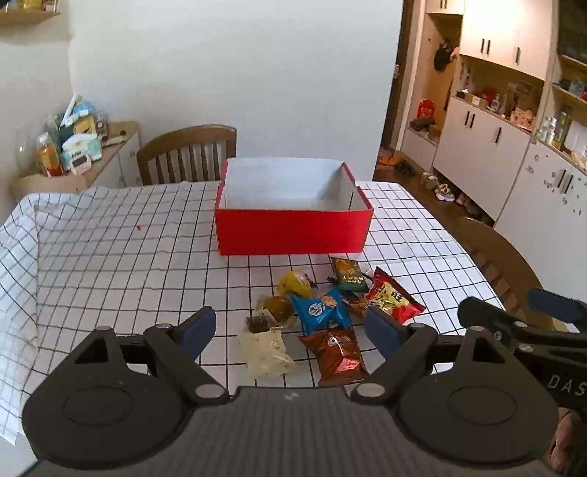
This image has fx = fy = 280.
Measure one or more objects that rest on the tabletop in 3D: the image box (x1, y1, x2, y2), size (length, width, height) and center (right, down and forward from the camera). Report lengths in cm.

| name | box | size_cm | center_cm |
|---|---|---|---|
| blue snack bag | [290, 288, 351, 335] | [7.8, 6.0, 5.1] | [4.0, 11.3, 39.2] |
| brown round snack package | [262, 296, 295, 325] | [4.1, 3.2, 2.9] | [-2.2, 10.9, 40.8] |

